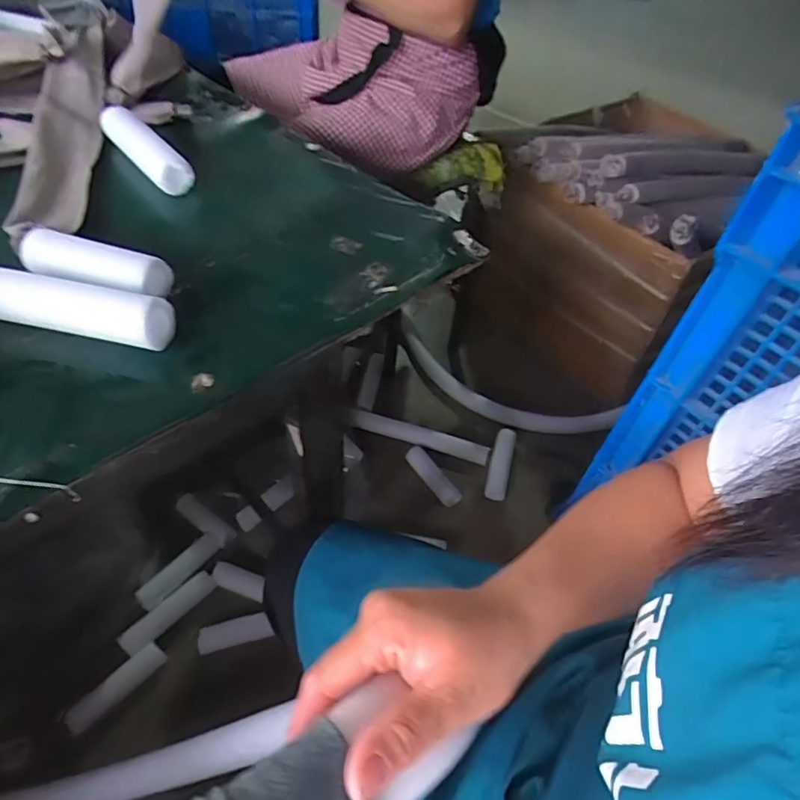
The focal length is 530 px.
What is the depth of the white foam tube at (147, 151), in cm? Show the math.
Endpoints: (102, 110), (190, 190)
Real size ~ 14.8 cm
Size in the image = sqrt((190 - 102)**2 + (190 - 110)**2) = 119 px
Depth = focal length * real size / size in the image = 530 * 14.8 / 119 = 65.9 cm
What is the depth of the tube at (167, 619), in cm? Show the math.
Endpoints: (122, 649), (213, 577)
Real size ~ 21.1 cm
Size in the image = sqrt((213 - 122)**2 + (649 - 577)**2) = 116 px
Depth = focal length * real size / size in the image = 530 * 21.1 / 116 = 96.4 cm
